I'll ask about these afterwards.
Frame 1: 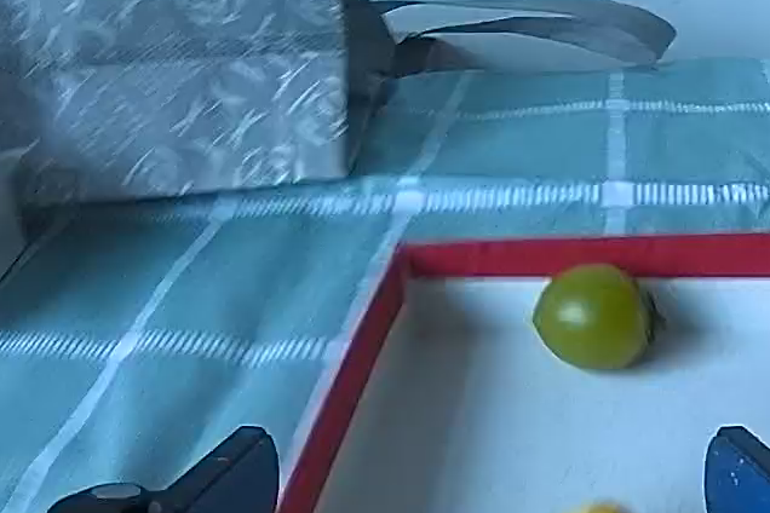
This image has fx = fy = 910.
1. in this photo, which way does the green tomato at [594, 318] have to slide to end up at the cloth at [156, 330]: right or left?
left
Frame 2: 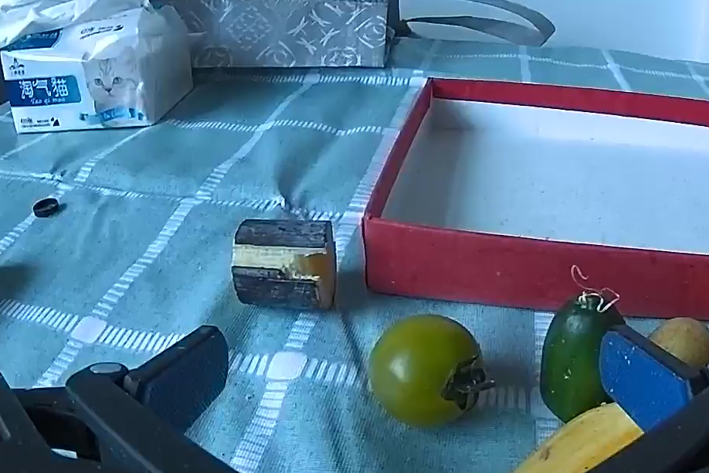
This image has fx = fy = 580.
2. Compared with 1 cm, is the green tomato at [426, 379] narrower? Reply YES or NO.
NO.
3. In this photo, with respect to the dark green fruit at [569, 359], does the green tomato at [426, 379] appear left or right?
left
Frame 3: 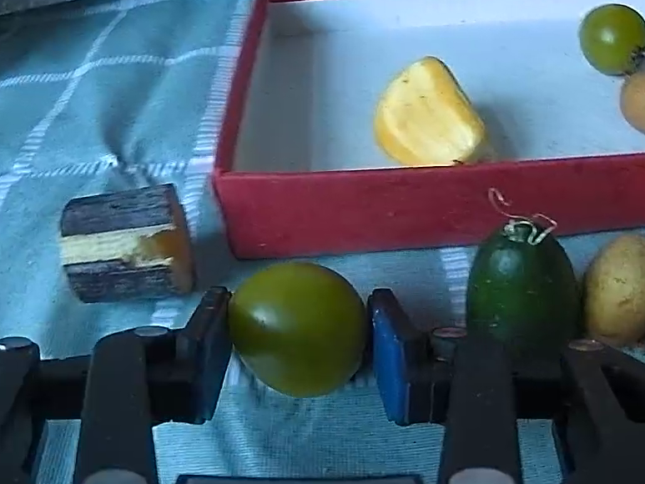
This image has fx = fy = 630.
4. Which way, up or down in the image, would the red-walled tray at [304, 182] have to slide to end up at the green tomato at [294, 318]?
down
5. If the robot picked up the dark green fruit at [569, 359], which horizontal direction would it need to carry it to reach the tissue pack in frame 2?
left
